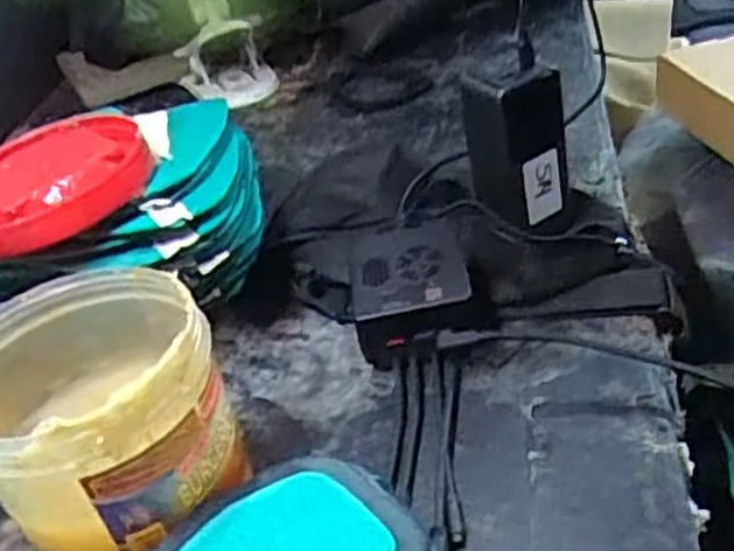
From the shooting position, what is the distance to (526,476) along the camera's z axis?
1.528 feet

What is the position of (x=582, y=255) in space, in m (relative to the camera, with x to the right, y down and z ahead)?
(0.143, -0.013, 0.562)

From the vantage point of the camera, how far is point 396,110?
0.823 meters

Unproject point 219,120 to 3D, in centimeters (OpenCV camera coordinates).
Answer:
(-10.4, -11.2, 64.0)

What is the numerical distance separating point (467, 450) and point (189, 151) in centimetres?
26.8

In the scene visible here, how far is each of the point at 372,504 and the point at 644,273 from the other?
251mm

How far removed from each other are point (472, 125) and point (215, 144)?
0.174 m

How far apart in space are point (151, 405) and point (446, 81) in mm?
574

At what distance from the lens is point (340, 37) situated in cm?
95.7

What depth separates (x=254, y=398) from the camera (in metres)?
0.565

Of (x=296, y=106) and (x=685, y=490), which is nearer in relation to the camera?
(x=685, y=490)

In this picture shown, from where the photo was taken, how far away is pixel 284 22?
988 millimetres

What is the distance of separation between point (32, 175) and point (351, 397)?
229 millimetres

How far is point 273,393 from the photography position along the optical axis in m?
0.564

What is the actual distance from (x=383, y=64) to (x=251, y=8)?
0.635ft

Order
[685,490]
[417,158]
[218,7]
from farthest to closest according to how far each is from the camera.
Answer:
[218,7] → [417,158] → [685,490]

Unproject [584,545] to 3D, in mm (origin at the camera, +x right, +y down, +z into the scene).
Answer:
(107, 134, 421)

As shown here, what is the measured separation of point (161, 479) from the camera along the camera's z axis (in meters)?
0.414

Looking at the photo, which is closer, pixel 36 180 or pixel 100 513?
pixel 100 513

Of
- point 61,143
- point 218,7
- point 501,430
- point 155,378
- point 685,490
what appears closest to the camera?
point 155,378

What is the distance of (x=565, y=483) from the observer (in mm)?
454

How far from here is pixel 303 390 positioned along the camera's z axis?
56.2 centimetres
